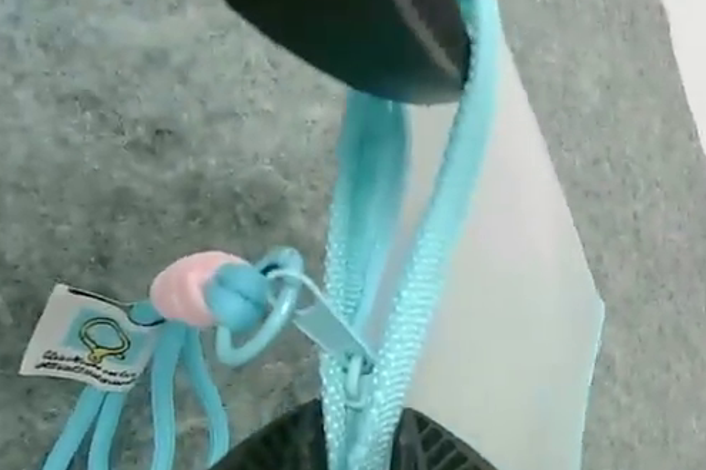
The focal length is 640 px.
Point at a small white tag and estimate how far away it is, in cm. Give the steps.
Location: (86, 339)
Endpoints: (79, 381), (106, 298)
Span in the image = √((106 − 79)² + (381 − 298)²) = 87 px
True span ≈ 2.6 cm
Distance = focal length × true span ÷ span in the image = 640 × 2.6 ÷ 87 = 19.1 cm
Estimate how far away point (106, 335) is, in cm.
19.7
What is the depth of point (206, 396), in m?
0.212
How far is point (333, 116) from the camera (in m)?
0.271
